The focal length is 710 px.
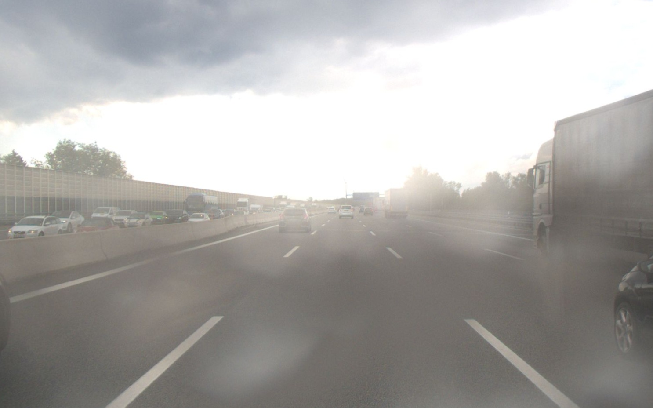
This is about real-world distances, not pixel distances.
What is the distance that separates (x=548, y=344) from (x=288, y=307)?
14.3 feet

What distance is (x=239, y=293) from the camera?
13.1m

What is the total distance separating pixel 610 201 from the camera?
17.2 m

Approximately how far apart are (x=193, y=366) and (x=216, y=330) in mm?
2028

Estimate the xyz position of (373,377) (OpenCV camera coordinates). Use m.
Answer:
(0.44, 1.53, 6.56)

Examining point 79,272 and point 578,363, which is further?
point 79,272

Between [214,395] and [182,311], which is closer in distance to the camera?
[214,395]

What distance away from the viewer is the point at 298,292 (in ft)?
43.1

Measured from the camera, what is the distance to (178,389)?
6.18 meters

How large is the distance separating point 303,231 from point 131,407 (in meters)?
34.6

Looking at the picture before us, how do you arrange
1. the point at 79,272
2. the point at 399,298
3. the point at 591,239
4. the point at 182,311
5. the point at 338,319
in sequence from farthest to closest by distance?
the point at 591,239 > the point at 79,272 > the point at 399,298 > the point at 182,311 > the point at 338,319

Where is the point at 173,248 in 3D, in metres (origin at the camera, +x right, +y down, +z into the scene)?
(-5.71, 1.59, 26.77)

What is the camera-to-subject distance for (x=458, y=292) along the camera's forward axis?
517 inches

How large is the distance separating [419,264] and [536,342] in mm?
11403

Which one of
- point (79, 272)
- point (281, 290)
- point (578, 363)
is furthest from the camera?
point (79, 272)

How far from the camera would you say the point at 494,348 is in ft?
25.8

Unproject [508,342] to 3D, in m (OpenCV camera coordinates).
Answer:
(2.13, 1.55, 8.24)

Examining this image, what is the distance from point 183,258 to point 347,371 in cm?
1561

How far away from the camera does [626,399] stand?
5.69m

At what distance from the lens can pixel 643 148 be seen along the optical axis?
15395mm

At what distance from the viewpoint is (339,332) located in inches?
355

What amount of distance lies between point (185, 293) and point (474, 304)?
17.3ft

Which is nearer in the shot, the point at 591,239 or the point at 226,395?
the point at 226,395
